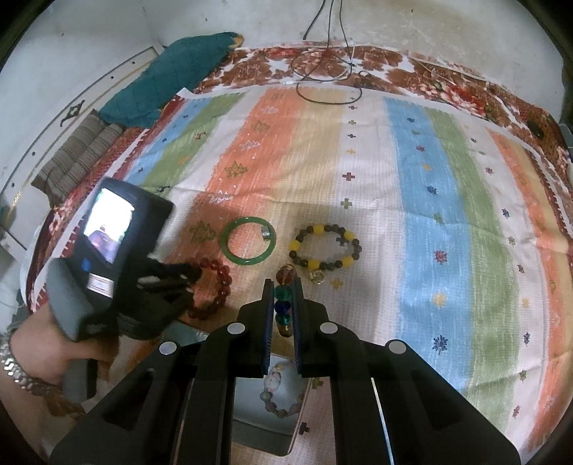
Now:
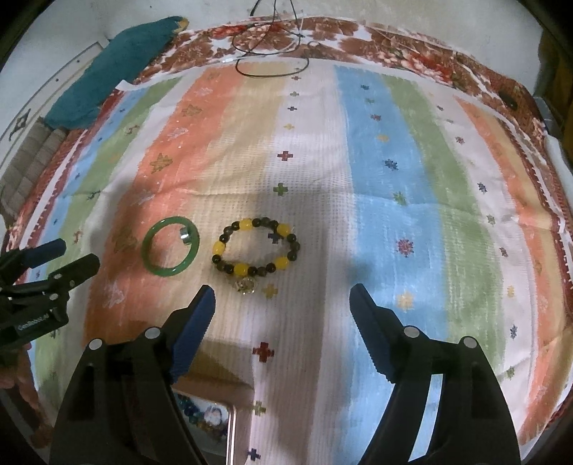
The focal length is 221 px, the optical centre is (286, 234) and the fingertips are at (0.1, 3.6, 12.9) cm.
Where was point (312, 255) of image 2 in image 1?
[370, 257]
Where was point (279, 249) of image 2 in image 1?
[345, 251]
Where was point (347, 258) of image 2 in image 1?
[397, 261]
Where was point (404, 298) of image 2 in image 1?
[438, 297]
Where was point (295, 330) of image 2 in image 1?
[355, 315]
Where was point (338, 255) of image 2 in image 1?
[390, 259]
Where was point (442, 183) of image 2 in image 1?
[472, 208]
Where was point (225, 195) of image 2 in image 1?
[299, 204]
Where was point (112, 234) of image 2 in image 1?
[189, 225]
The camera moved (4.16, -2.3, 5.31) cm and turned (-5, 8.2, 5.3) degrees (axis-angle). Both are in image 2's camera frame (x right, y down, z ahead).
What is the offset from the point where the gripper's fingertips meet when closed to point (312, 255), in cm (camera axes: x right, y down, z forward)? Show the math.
Match in image 1: (370, 257)
Lens distortion: too large to triangulate
Depth ≈ 21.4 cm
Right of the camera = (x − centre x) × depth / focal length = (312 − 286) × 21.4 / 221 = 2.5 cm
Down from the camera = (y − centre y) × depth / focal length = (255 − 234) × 21.4 / 221 = 2.0 cm
From the fingertips = (right, down, depth) − fingertips = (2.5, 2.0, 21.4) − (0.1, 3.6, 12.9) = (2.4, -1.6, 8.5) cm
Between the fingers? no
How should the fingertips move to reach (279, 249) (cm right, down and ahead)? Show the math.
Match in image 1: (345, 251)
Lens distortion: too large to triangulate
Depth ≈ 21.9 cm
Right of the camera = (x − centre x) × depth / focal length = (279 − 286) × 21.9 / 221 = -0.7 cm
Down from the camera = (y − centre y) × depth / focal length = (249 − 234) × 21.9 / 221 = 1.5 cm
From the fingertips = (right, down, depth) − fingertips = (-0.7, 1.5, 21.9) − (0.1, 3.6, 12.9) = (-0.8, -2.1, 9.0) cm
Between the fingers? no
